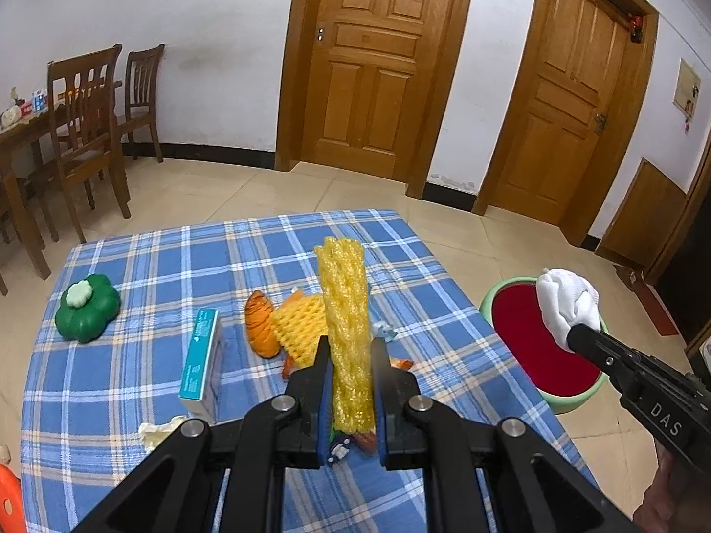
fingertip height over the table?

13.7 centimetres

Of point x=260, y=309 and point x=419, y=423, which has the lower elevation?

point x=260, y=309

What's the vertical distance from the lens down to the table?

24.7 centimetres

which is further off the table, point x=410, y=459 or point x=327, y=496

point x=410, y=459

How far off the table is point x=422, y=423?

17.8 centimetres

